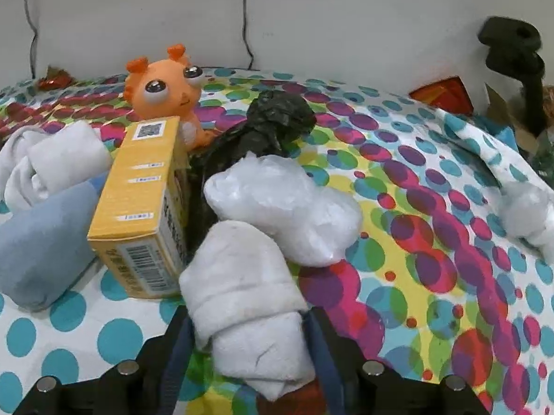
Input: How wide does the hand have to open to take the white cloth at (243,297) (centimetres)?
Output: 4.2
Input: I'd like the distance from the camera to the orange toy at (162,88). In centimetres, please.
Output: 15.7
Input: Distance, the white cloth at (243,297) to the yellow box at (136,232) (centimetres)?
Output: 4.5
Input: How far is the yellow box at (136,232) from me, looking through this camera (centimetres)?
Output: 9.9
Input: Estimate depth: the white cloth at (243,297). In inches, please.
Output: 3.9
